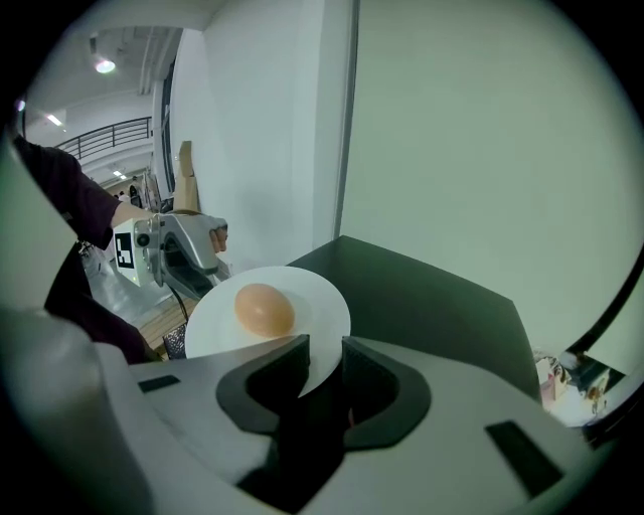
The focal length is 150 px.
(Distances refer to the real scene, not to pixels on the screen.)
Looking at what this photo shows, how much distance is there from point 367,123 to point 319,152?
9.47 inches

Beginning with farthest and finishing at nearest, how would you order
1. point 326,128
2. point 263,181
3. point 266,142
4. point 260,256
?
point 260,256, point 263,181, point 266,142, point 326,128

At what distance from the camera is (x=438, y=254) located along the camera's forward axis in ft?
1.58

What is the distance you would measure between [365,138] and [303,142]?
0.789 feet

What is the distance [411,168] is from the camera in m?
0.43

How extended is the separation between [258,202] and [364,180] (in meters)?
0.49

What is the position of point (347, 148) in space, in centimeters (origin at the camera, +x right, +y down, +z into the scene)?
(9.0, -42.4, 49.7)

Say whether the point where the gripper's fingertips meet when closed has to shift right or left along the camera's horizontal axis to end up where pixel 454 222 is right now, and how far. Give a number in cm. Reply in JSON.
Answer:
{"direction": "right", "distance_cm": 45.8}

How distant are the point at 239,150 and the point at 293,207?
45.2 cm

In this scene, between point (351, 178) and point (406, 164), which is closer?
point (406, 164)

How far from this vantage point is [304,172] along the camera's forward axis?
45.0 cm

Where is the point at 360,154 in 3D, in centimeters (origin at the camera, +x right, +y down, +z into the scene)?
(13.9, -40.0, 49.9)

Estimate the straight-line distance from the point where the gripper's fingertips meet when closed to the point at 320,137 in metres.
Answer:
0.52

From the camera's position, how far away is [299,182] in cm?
47.8

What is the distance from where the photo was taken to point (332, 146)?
1.480ft

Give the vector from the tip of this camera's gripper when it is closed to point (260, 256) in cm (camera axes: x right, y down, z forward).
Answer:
(-36.3, -7.0, 73.6)

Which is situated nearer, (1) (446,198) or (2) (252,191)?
(1) (446,198)

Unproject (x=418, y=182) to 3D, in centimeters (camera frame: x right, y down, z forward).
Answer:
(32.4, -26.7, 44.2)

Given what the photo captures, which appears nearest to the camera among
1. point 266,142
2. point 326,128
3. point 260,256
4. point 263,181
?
point 326,128

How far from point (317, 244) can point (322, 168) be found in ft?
0.90

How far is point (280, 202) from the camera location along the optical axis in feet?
1.93

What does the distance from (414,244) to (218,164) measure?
113.3cm

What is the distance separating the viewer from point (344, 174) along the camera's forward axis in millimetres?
544

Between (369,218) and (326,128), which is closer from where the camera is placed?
(326,128)

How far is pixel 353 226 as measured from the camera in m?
0.63

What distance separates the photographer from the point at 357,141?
0.48m
